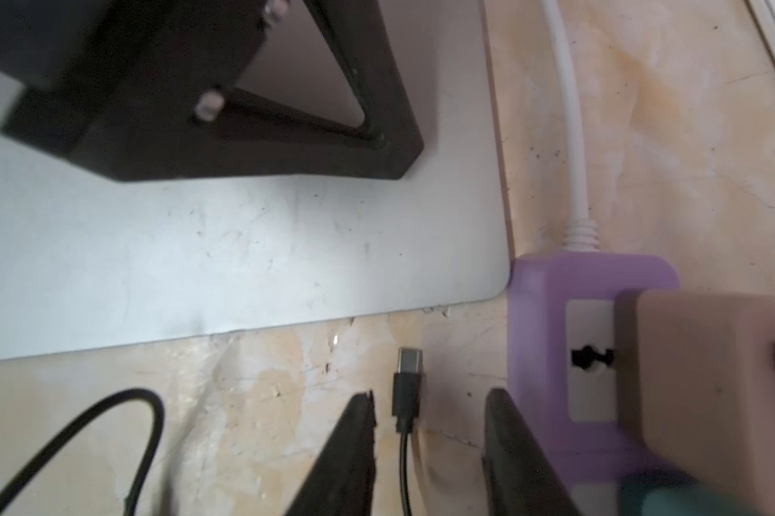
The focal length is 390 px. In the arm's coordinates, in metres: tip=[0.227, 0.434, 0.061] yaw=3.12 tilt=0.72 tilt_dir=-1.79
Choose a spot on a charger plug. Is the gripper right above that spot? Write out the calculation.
Charger plug: at (407, 365)
Going straight down, the gripper lands at: (407, 393)
Error right in the image ~ 0.001 m
Error up in the image ~ 0.008 m
Image right, in the arm's axes = (cos(yaw), sin(yaw)) = (cos(3.12), sin(3.12)) = (-1.000, 0.022)
Image up, in the arm's axes = (-sin(yaw), cos(yaw)) = (-0.022, -1.000)
Move = error right * image right + error up * image up = 0.001 * (-1.000, 0.022) + 0.008 * (-0.022, -1.000) = (-0.001, -0.008) m
Target = tip + move = (0.227, 0.434) + (-0.001, -0.008) = (0.226, 0.426) m
Length of the move = sqrt((-0.001)**2 + (-0.008)**2) = 0.008 m
Lined up (within 0.02 m)? 0.008 < 0.02, so yes
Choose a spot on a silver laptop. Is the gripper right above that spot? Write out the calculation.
Silver laptop: at (167, 254)
Going straight down, the gripper lands at: (407, 393)
Error right in the image ~ -0.080 m
Error up in the image ~ 0.042 m
Image right, in the arm's axes = (cos(yaw), sin(yaw)) = (cos(3.12), sin(3.12)) = (-1.000, 0.022)
Image up, in the arm's axes = (-sin(yaw), cos(yaw)) = (-0.022, -1.000)
Move = error right * image right + error up * image up = -0.080 * (-1.000, 0.022) + 0.042 * (-0.022, -1.000) = (0.079, -0.044) m
Target = tip + move = (0.227, 0.434) + (0.079, -0.044) = (0.306, 0.390) m
Length of the move = sqrt(0.079**2 + (-0.044)**2) = 0.090 m
Lined up (within 0.02 m)? 0.090 >= 0.02, so no
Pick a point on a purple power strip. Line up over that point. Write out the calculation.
Purple power strip: at (531, 321)
Going straight down, the gripper lands at: (407, 393)
Error right in the image ~ 0.039 m
Error up in the image ~ 0.023 m
Image right, in the arm's axes = (cos(yaw), sin(yaw)) = (cos(3.12), sin(3.12)) = (-1.000, 0.022)
Image up, in the arm's axes = (-sin(yaw), cos(yaw)) = (-0.022, -1.000)
Move = error right * image right + error up * image up = 0.039 * (-1.000, 0.022) + 0.023 * (-0.022, -1.000) = (-0.040, -0.022) m
Target = tip + move = (0.227, 0.434) + (-0.040, -0.022) = (0.187, 0.412) m
Length of the move = sqrt((-0.040)**2 + (-0.022)**2) = 0.046 m
Lined up to begin with (within 0.02 m)? 0.046 >= 0.02, so no
